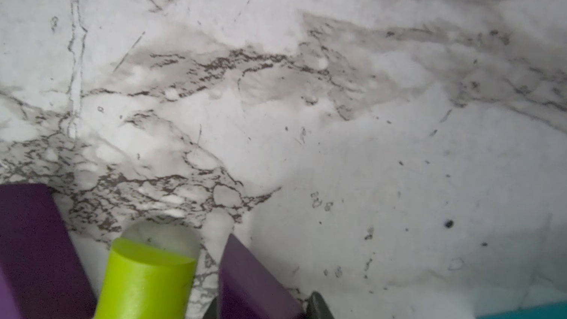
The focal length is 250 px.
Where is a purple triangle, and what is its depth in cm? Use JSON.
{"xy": [14, 288], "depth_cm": 8.3}
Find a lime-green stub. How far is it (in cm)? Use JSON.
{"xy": [149, 275], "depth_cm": 9.2}
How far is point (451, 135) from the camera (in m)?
0.103
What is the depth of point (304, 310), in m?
0.103
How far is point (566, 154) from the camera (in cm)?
10.0
